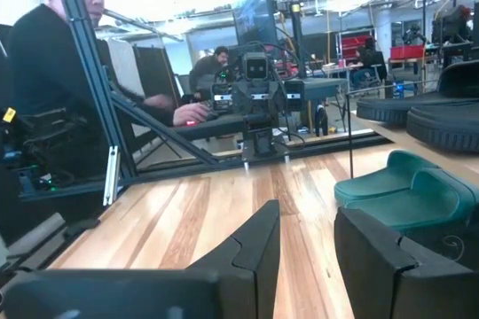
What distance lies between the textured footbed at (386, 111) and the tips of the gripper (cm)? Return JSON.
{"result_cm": 27.5}
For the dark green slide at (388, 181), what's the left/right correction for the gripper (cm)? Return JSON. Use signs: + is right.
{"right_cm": 17.4}
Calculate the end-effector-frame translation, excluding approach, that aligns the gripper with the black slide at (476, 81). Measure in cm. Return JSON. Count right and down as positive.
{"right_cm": 23.3, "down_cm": -2.5}
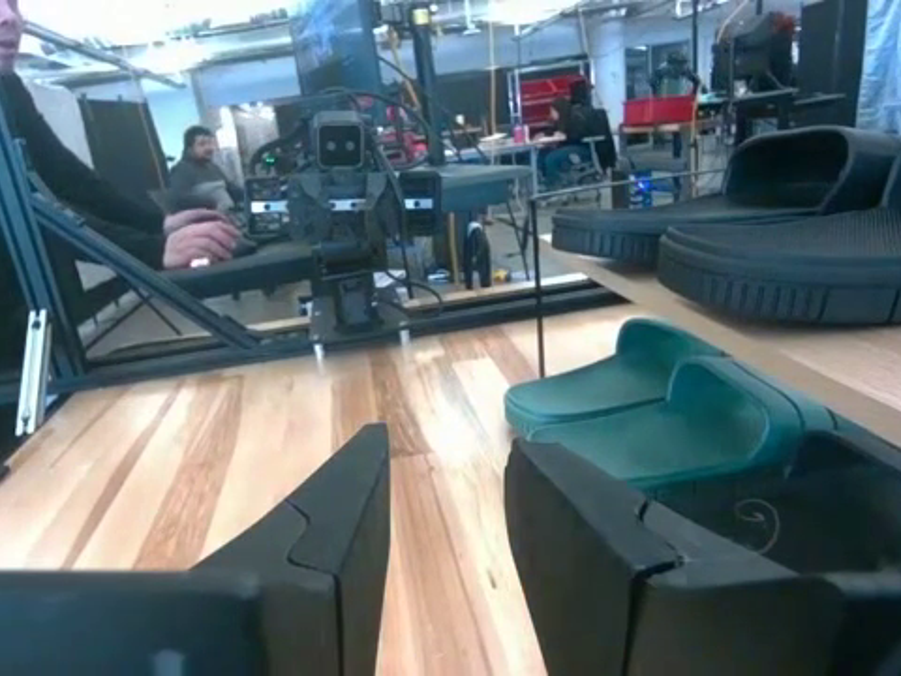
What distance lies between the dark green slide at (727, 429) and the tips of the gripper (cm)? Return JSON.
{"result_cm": 35.8}
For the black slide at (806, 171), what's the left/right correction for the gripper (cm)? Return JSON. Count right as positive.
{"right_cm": 23.2}
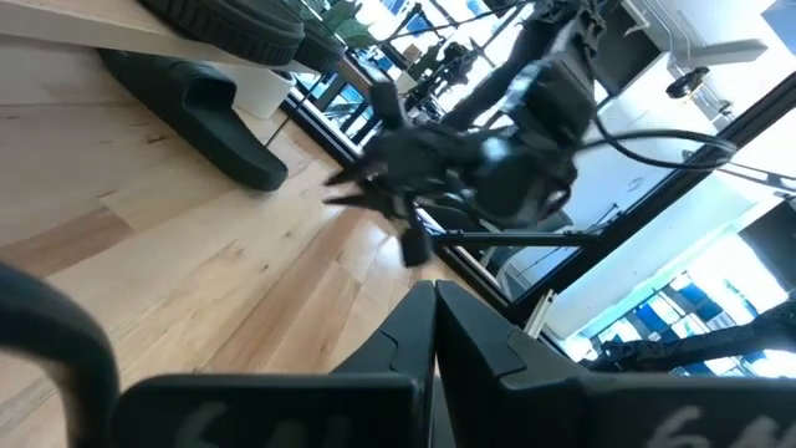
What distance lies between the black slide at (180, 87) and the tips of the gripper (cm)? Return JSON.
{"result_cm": 40.9}
